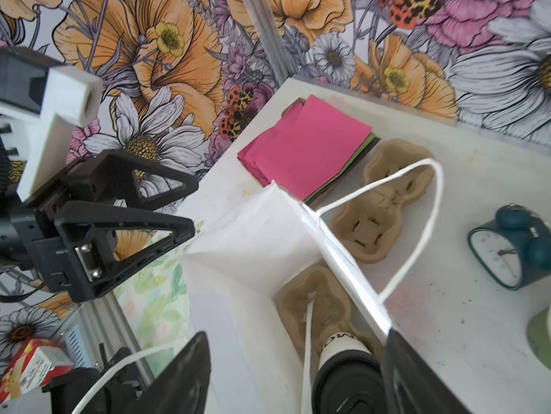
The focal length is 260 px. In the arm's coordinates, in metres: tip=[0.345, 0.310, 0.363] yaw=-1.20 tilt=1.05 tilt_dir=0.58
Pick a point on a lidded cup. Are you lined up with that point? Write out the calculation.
Lidded cup: at (347, 384)
Going straight down, the gripper lands at: (360, 357)
Gap right in the image ~ -0.014 m
Gap up in the image ~ -0.021 m
Image right, in the arm's axes = (cos(yaw), sin(yaw)) = (cos(-1.20), sin(-1.20)) = (0.362, -0.932)
Image up, in the arm's axes = (-sin(yaw), cos(yaw)) = (0.932, 0.362)
Move = gap right * image right + gap up * image up = -0.014 * (0.362, -0.932) + (-0.021) * (0.932, 0.362) = (-0.025, 0.005) m
New position = tip + move = (0.345, 0.310) + (-0.025, 0.005) = (0.320, 0.315) m
Length of the move = sqrt((-0.025)**2 + 0.005**2) = 0.025 m
Lined up (within 0.02 m)? 0.025 >= 0.02, so no
